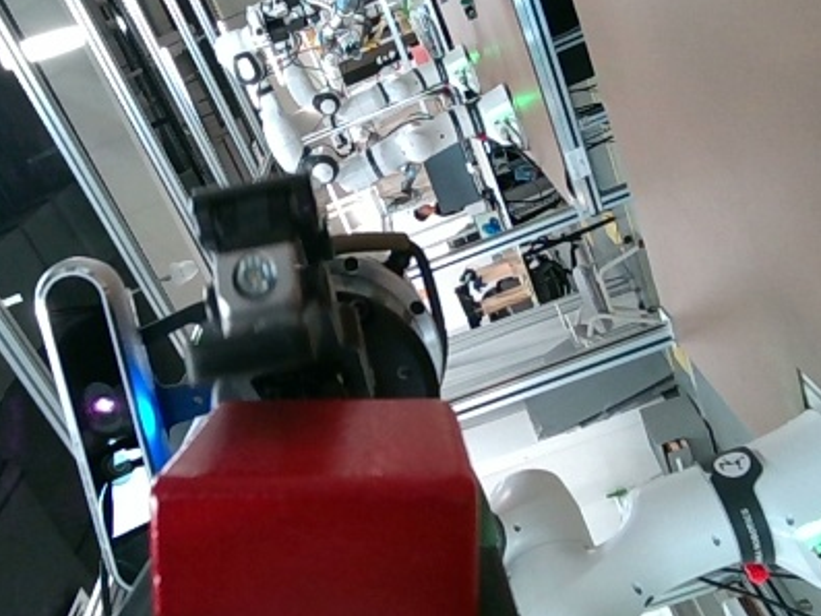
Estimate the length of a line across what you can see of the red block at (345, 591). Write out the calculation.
Actual span ≈ 4.9 cm
Edge pixels: (156, 591), (476, 591)
Apparent span = 476 − 156 = 320 px
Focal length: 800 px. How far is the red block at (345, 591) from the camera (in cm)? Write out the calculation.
Distance from the camera = focal length × actual span ÷ apparent span = 800 × 4.9 ÷ 320 = 12.3 cm
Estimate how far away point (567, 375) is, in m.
1.620
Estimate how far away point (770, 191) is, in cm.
80.7
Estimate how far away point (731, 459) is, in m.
0.849
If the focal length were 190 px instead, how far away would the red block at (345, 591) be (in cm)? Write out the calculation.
Distance from the camera = focal length × actual span ÷ apparent span = 190 × 4.9 ÷ 320 = 2.9 cm
